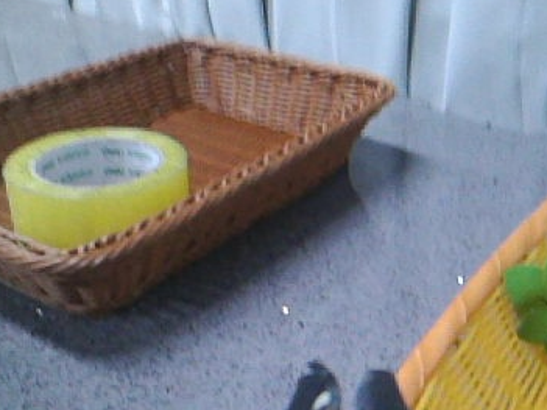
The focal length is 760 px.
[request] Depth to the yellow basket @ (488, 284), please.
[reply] Roughly 357 millimetres from the viewpoint.
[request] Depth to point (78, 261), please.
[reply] Roughly 384 millimetres from the viewpoint.
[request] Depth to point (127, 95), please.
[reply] Roughly 670 millimetres from the viewpoint.
